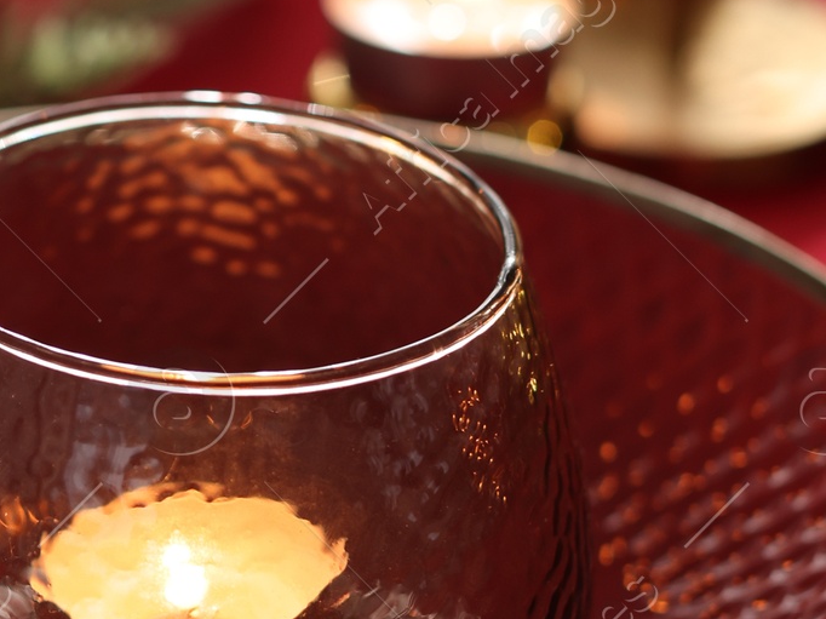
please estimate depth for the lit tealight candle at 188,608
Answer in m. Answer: I'd say 0.556 m.
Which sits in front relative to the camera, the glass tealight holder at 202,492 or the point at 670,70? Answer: Should be the glass tealight holder at 202,492.
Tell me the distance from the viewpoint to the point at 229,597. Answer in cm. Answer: That's 55.3 cm.
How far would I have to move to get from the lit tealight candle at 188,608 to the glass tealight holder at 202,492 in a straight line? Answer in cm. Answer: Estimated: 2.3 cm.
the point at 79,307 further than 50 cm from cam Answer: yes
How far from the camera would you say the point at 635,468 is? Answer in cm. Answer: Roughly 60.4 cm from the viewpoint.
